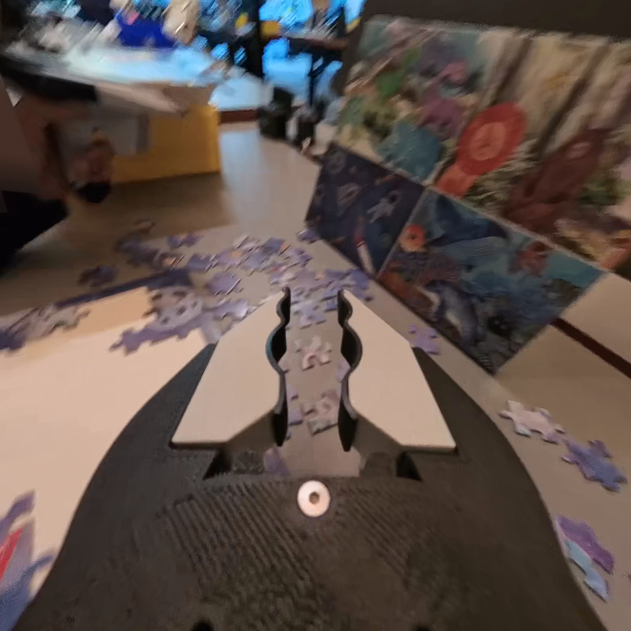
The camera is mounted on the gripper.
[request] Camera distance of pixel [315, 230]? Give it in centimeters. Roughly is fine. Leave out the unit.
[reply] 37
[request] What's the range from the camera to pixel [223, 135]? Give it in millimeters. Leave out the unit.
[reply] 627
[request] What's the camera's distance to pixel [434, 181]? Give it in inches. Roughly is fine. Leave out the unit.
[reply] 10
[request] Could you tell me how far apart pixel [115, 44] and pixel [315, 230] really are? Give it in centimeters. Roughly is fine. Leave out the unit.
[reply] 188
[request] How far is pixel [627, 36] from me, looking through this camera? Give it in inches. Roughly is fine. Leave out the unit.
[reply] 7
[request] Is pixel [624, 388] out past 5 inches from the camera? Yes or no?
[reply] yes
